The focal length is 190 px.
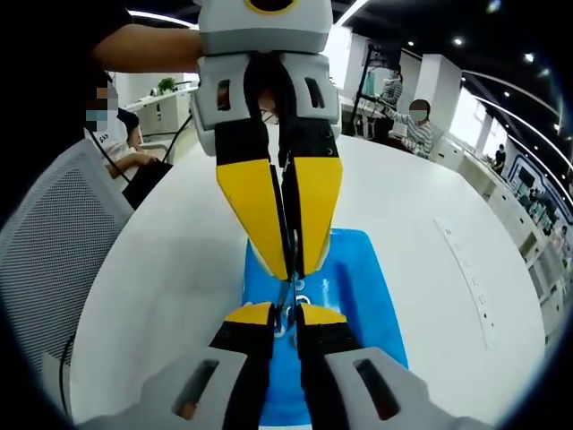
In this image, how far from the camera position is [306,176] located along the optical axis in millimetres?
72

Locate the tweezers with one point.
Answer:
[285, 296]

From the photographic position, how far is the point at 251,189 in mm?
68

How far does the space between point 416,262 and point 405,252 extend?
26 millimetres

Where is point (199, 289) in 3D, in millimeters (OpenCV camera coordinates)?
(-93, 74, 174)

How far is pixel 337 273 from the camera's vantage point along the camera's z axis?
20.7 cm

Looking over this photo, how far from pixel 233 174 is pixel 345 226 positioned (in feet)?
0.766

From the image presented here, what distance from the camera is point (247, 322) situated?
0.079 m

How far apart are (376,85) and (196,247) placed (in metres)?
1.909

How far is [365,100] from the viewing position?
171.8 centimetres

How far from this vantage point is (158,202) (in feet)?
0.865

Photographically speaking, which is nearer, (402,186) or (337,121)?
(337,121)

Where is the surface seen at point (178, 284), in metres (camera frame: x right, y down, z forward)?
(-0.119, 0.071, 0.173)

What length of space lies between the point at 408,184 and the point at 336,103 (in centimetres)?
45.0

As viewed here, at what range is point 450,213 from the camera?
35.7 cm

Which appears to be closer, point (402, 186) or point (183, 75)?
point (402, 186)

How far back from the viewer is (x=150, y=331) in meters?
0.126

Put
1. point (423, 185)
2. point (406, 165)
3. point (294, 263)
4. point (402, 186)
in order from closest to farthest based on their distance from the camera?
point (294, 263) → point (402, 186) → point (423, 185) → point (406, 165)
